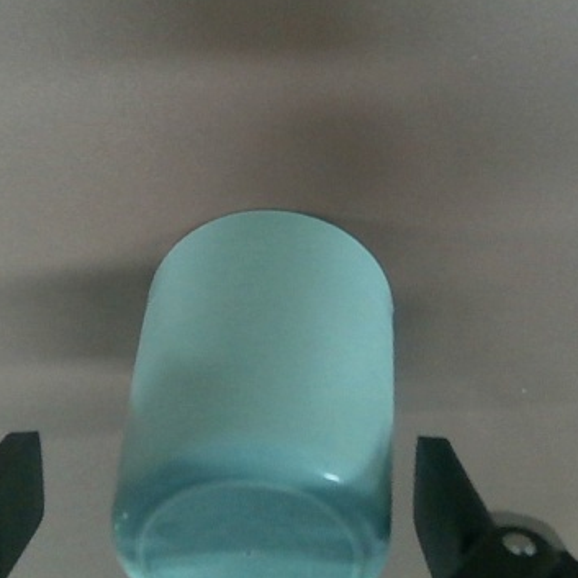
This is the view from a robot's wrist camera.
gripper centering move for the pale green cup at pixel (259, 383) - Right by 0.7 cm and up by 3.1 cm
